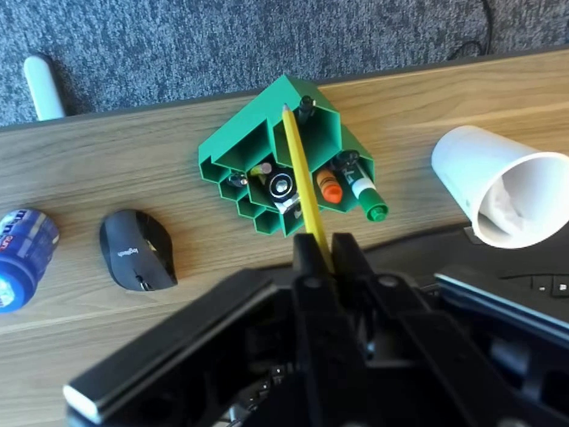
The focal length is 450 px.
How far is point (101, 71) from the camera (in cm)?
110.7
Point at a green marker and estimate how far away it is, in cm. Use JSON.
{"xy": [362, 186], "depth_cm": 36.1}
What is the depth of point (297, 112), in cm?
33.6
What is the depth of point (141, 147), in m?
0.424
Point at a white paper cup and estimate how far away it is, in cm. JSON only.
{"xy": [475, 157], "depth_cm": 38.2}
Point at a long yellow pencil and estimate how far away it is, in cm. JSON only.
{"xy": [313, 223], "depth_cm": 17.1}
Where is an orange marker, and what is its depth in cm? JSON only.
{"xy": [324, 177], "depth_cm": 35.2}
